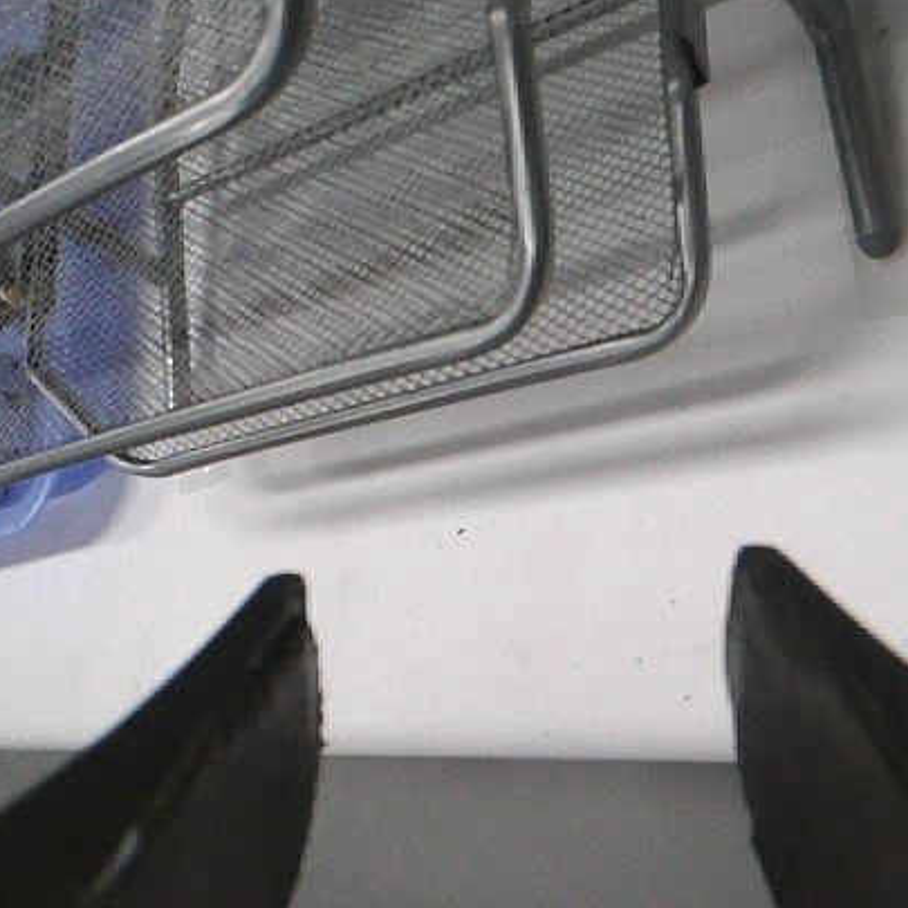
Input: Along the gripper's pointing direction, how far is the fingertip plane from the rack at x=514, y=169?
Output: around 3.8in
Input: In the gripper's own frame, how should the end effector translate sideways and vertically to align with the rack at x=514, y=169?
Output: 0.1in left; 1.2in up
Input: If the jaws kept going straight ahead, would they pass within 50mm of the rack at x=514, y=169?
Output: yes
